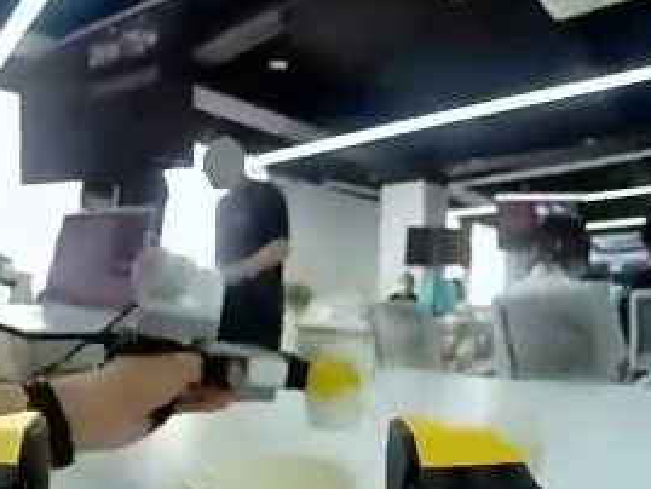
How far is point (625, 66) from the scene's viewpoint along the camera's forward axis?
11.655 feet

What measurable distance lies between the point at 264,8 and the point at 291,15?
0.660 ft

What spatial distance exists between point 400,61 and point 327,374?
3934 millimetres

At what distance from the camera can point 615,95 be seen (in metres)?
4.089

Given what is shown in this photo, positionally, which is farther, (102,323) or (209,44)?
(209,44)

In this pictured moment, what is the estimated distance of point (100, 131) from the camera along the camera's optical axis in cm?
103.3

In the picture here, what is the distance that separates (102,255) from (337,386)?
2.712 ft

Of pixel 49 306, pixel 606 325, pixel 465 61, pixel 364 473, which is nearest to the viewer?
pixel 364 473

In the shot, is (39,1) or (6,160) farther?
(6,160)

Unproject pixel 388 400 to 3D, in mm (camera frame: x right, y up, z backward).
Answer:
(137, -315, -1010)

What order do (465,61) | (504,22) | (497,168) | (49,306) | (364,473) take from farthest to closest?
(497,168), (465,61), (504,22), (49,306), (364,473)

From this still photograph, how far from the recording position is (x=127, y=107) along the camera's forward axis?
0.986m

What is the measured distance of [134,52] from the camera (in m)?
0.967

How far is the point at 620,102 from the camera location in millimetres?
4204

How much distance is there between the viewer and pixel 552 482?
0.484 m

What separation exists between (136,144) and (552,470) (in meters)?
0.930

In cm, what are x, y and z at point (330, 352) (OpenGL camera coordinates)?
(0.6, -9.0, -42.7)

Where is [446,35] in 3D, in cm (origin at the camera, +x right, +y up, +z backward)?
(95.4, 149.9, -351.0)

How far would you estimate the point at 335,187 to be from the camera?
6.724m

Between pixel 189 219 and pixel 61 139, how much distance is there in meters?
4.554

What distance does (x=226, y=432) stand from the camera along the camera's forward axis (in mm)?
698

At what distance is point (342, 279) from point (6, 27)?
192.21 inches

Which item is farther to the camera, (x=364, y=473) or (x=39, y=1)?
(x=39, y=1)
